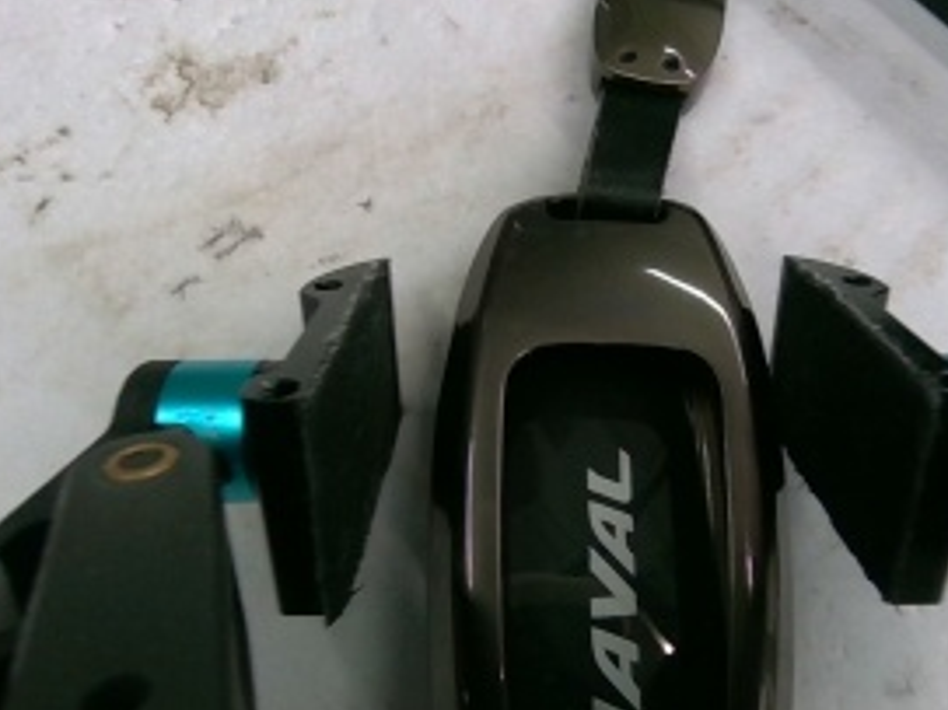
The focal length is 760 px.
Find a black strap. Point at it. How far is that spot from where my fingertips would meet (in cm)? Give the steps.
Where the fingertips would meet: at (583, 403), depth ≈ 11.2 cm
Black strap: at (634, 127), depth ≈ 10.9 cm
Ahead = object depth - fingertip depth = 10.9 - 11.2 = -0.3 cm
Right of the fingertips ≈ 0.7 cm
Down from the fingertips ≈ -4.0 cm
Distance = √(ahead² + right² + down²) = √((-0.3)² + 0.7² + (-4.0)²) = 4.1 cm
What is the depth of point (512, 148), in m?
0.122
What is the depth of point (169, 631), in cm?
4.9
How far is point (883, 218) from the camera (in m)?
0.118
